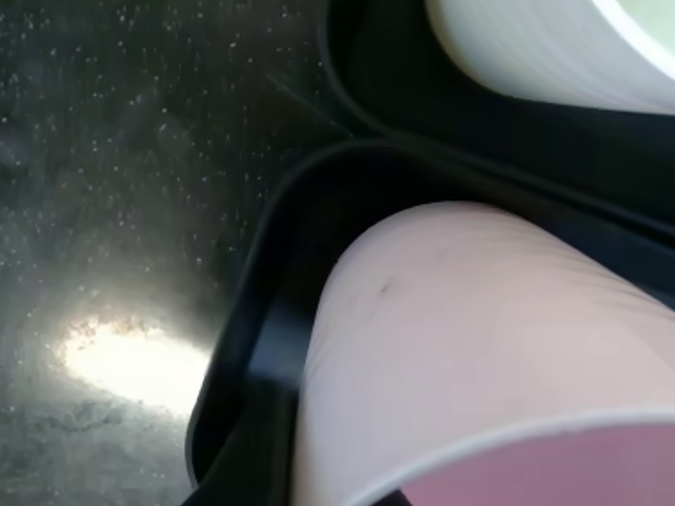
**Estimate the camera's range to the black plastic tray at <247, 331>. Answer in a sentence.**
The camera sees the black plastic tray at <247, 331> at a depth of 155 millimeters.

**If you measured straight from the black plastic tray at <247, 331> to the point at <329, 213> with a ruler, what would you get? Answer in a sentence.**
The actual distance between the black plastic tray at <247, 331> and the point at <329, 213> is close to 39 millimeters.

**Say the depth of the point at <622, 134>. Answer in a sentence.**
Measured from the camera, the point at <622, 134> is 157 millimeters away.

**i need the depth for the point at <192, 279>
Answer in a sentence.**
The point at <192, 279> sits 154 millimeters from the camera.

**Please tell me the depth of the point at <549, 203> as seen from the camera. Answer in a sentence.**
From where the picture was taken, the point at <549, 203> is about 155 millimeters away.

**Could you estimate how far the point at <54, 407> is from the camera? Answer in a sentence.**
The distance from the camera to the point at <54, 407> comes out to 153 millimeters.

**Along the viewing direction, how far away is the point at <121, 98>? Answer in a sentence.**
The point at <121, 98> appears at a camera distance of 146 millimeters.

